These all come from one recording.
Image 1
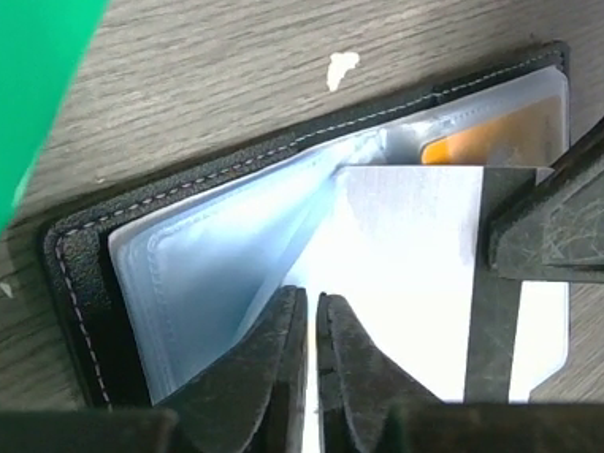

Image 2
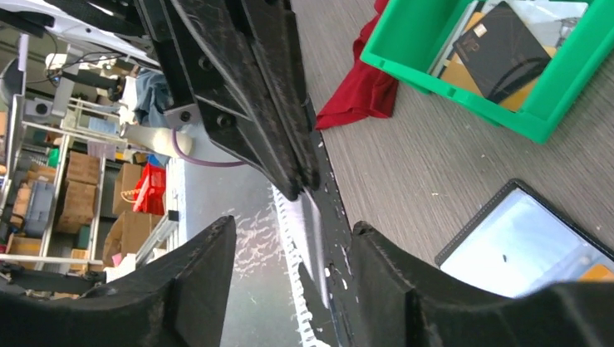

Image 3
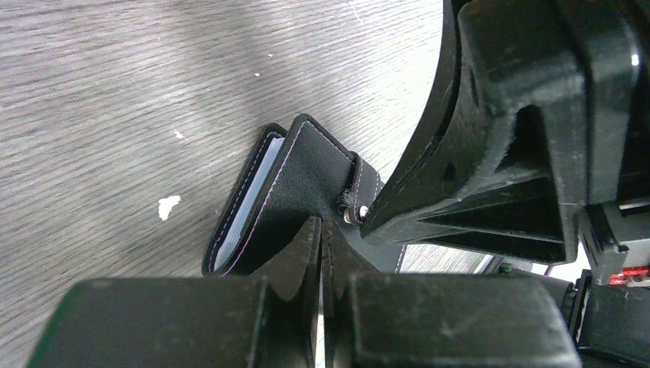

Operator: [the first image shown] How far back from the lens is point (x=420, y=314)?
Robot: The depth is 16.8 centimeters.
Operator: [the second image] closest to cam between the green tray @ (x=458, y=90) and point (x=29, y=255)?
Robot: The green tray @ (x=458, y=90), by the look of it.
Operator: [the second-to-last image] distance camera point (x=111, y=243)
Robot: Point (x=111, y=243) sits about 307.0 centimeters away.
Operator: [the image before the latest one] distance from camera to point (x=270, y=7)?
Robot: It's 14.5 centimeters away.
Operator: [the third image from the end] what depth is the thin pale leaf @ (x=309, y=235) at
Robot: 15.2 centimeters or so.
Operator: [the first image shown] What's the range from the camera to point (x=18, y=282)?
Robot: I'd say 12.0 centimeters.
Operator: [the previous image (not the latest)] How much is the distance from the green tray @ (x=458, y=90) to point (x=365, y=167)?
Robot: 17.9 centimeters or so.
